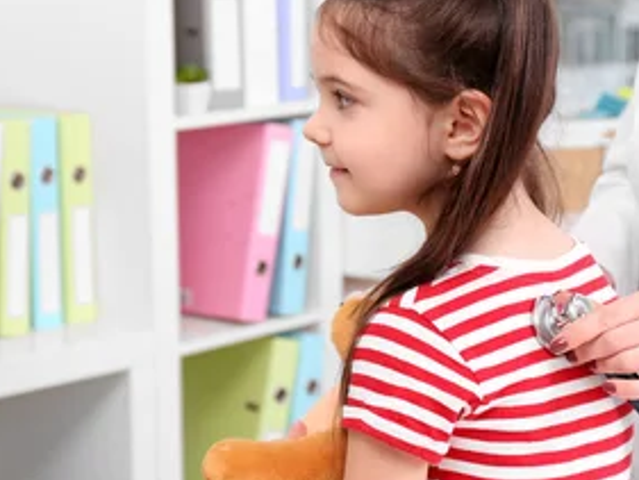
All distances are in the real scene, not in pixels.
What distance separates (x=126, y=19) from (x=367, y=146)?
1.14 metres

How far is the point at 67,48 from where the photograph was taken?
2.34 metres

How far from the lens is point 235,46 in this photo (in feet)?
8.02

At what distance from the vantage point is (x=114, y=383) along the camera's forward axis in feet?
7.68

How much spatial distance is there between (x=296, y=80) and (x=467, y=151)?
4.52 feet

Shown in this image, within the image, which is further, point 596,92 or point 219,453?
point 596,92

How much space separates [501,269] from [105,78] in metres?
1.25

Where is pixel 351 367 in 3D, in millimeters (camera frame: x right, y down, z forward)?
(21, 85, 1129)

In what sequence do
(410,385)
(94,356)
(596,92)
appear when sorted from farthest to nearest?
(596,92)
(94,356)
(410,385)

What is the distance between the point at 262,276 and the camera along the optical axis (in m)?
2.51

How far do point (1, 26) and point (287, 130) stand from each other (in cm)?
43

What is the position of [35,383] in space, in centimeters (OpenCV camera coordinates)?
(-36, 18, 219)

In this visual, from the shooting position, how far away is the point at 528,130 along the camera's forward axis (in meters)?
1.18

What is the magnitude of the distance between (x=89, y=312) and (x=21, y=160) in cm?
25

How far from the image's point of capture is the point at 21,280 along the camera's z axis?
2.29m

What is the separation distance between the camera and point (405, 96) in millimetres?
1177

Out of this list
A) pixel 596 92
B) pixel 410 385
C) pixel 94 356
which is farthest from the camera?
pixel 596 92

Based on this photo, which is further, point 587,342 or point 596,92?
point 596,92

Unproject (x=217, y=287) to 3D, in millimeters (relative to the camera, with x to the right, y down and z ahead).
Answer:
(-153, 72, 2543)

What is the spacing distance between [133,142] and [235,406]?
0.53 metres

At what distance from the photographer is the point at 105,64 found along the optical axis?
7.57 feet

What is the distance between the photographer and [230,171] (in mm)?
2520
